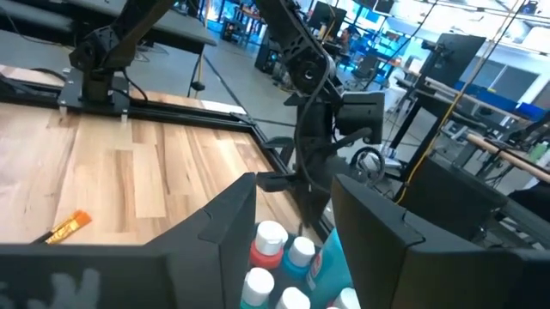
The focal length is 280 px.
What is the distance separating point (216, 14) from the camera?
5.434m

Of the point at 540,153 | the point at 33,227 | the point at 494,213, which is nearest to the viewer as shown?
the point at 33,227

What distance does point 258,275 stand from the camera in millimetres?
256

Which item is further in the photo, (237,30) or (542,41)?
(237,30)

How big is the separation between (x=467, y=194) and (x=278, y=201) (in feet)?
6.599

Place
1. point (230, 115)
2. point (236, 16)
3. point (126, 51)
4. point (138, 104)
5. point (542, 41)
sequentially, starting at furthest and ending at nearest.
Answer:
1. point (236, 16)
2. point (542, 41)
3. point (230, 115)
4. point (138, 104)
5. point (126, 51)

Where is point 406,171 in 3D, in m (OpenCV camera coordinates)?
(1.281, 0.148, 2.663)

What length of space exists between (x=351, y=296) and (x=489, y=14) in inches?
220.92

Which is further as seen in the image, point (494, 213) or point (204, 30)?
point (494, 213)

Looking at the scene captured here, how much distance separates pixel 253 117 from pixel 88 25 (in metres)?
2.306

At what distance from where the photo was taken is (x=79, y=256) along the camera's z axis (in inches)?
1.37

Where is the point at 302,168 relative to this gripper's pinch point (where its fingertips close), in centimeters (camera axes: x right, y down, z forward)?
(3.3, 0.1, 30.7)

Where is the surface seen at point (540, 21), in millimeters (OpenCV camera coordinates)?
(3914, -1971, 4036)

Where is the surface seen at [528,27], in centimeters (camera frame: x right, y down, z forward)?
(385.6, -194.9, 416.6)

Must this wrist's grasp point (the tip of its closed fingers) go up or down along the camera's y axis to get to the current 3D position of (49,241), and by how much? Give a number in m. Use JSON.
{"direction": "down", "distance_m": 0.079}

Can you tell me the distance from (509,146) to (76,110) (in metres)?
2.820

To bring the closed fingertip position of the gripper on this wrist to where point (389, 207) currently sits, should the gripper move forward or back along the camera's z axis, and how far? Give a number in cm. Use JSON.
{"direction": "back", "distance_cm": 3.4}

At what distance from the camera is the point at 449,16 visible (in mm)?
4557

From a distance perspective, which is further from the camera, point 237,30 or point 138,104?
point 237,30

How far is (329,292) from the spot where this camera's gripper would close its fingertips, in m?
0.226

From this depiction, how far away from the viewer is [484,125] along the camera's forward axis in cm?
245.1

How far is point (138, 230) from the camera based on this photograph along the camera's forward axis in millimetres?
375

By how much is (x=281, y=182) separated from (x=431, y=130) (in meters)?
2.390

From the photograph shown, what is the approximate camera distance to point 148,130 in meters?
0.597

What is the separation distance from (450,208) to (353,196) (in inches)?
94.95

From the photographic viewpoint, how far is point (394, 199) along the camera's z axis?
2.437 meters

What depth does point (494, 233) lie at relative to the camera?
2.253m
